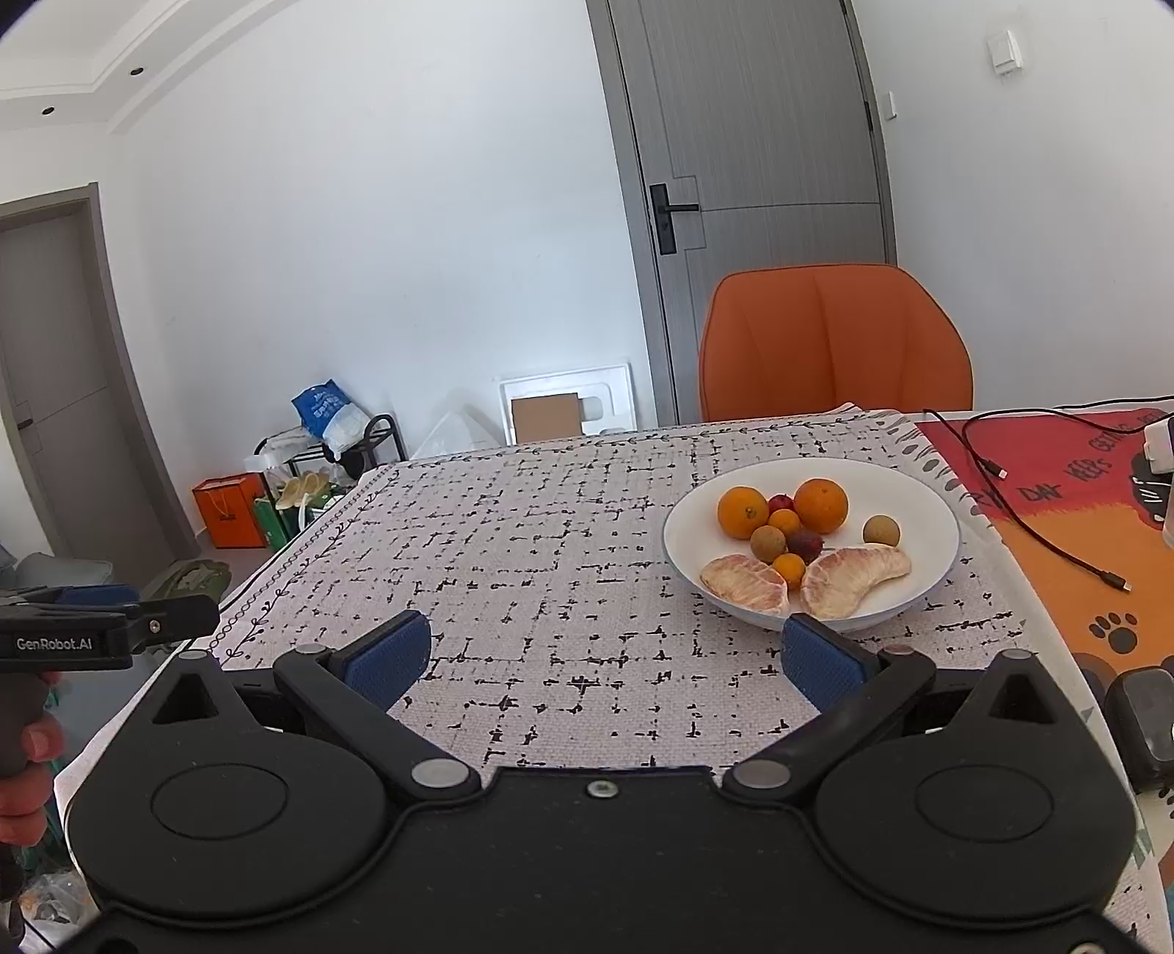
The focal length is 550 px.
> Splitting the photo down the middle, which half would be safe to throw away if the peeled pomelo segment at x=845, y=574 is needed, left or right?
left
> If you pull the dark red fruit at x=808, y=544 toward the centre of the photo, on which side of it are you, right or left?
left
